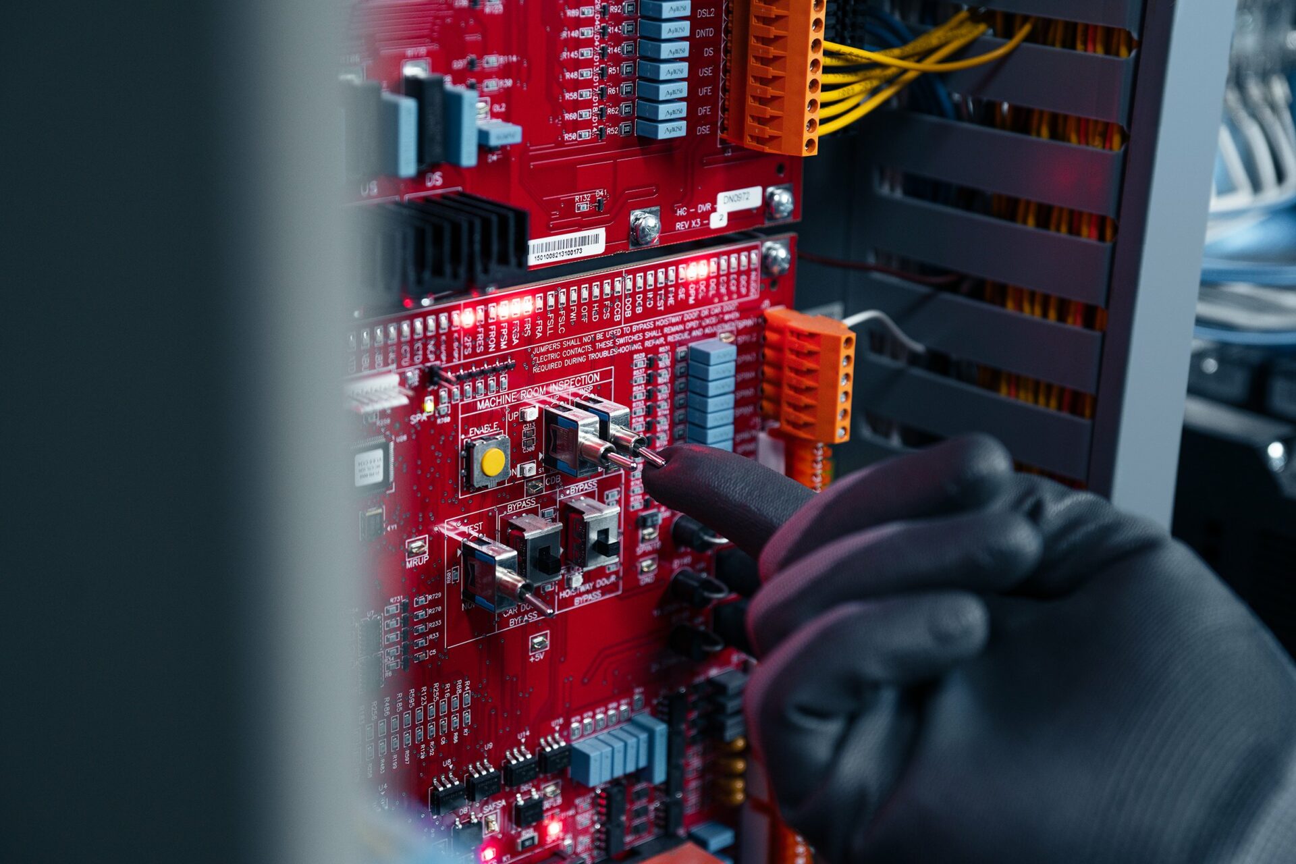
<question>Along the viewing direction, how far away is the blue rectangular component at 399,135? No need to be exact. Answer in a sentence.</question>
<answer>From where the picture was taken, the blue rectangular component at 399,135 is about 410 mm away.</answer>
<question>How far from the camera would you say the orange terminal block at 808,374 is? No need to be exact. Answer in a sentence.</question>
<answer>Seen from the camera, the orange terminal block at 808,374 lies at a depth of 504 mm.</answer>
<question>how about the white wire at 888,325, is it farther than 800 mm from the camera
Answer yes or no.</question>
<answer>no</answer>
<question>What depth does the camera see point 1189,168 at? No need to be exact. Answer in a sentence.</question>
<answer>The distance between the camera and point 1189,168 comes out to 503 mm.</answer>
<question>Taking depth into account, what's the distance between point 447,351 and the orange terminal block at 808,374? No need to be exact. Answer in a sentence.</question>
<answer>Measured point to point, point 447,351 and the orange terminal block at 808,374 are 100 mm apart.</answer>
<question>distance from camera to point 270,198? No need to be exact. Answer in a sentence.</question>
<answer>The range from the camera to point 270,198 is 255 mm.</answer>
